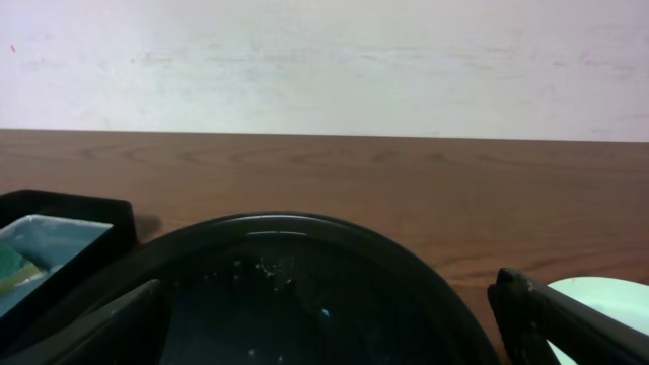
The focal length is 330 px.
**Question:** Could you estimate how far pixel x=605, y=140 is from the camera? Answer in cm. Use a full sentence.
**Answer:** The camera sees pixel x=605, y=140 at a depth of 56.9 cm.

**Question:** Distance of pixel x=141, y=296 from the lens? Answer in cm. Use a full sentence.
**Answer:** Looking through the camera, pixel x=141, y=296 is about 8.3 cm away.

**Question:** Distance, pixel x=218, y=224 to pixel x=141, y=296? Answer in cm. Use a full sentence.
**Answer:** In the real scene, pixel x=218, y=224 and pixel x=141, y=296 are separated by 28.4 cm, point to point.

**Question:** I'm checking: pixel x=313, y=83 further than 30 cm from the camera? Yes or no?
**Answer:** yes

